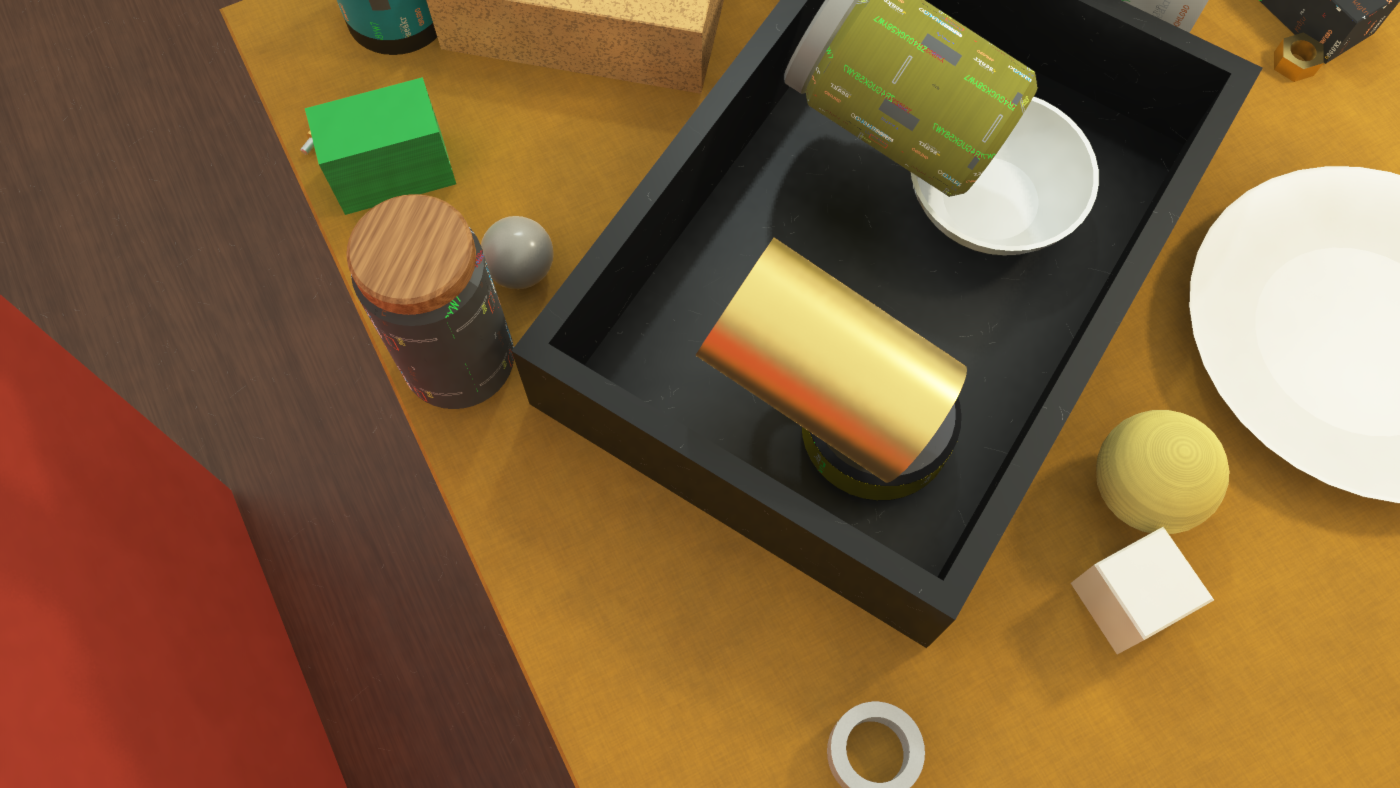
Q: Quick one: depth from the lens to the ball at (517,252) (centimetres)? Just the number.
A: 67.9
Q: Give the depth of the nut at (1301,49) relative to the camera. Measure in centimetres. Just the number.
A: 77.9
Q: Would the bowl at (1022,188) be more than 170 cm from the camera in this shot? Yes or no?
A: no
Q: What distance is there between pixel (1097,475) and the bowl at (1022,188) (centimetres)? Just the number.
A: 19.6
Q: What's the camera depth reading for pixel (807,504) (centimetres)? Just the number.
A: 58.8
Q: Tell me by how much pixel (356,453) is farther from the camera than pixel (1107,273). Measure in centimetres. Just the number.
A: 71.5
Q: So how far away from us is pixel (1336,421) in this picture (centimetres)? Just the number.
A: 68.2
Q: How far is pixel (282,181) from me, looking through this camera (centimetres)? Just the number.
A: 157.7
